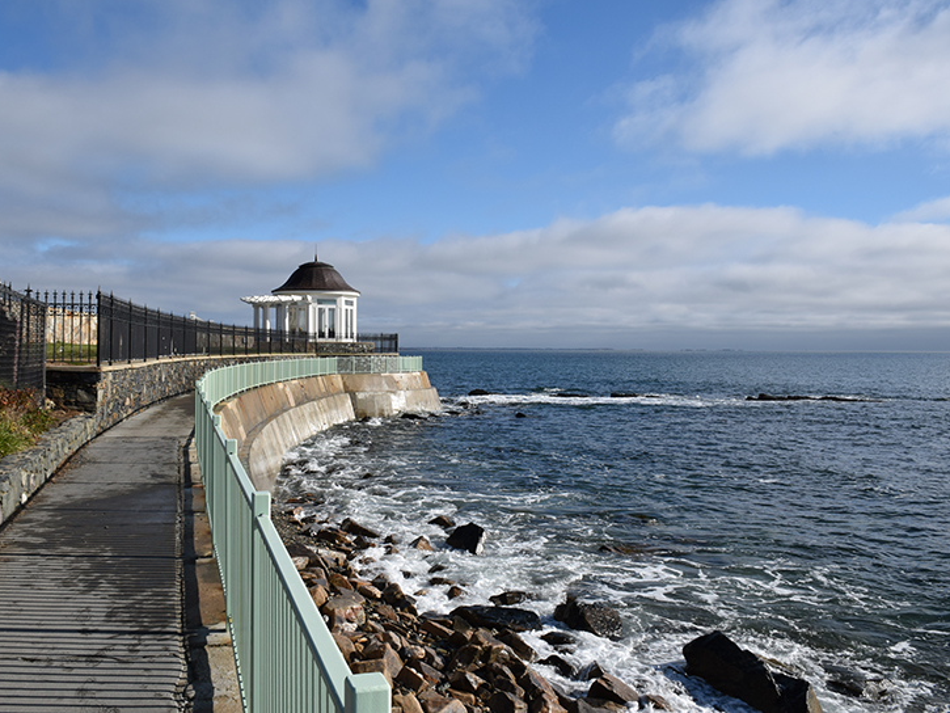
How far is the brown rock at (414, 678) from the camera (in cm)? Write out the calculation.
Opposite edges: (399, 670), (426, 689)
Real size: about 34.7 cm
Size in pixels = sqrt((426 - 399)^2 + (689 - 670)^2) = 33 px
Focal length: about 650 px
Depth = focal length * real size / size in pixels = 650 * 34.7 / 33 = 683.5 cm
